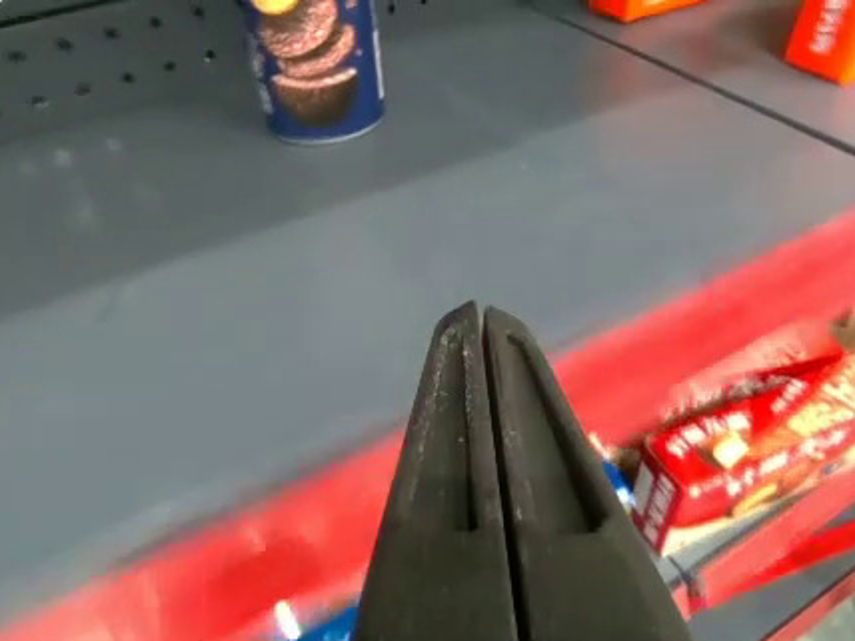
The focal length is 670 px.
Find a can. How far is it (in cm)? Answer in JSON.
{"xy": [312, 36], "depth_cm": 30.0}
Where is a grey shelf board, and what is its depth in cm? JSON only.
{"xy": [116, 306], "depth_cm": 26.2}
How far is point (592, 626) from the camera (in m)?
0.065
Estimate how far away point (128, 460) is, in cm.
21.0
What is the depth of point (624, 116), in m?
0.350
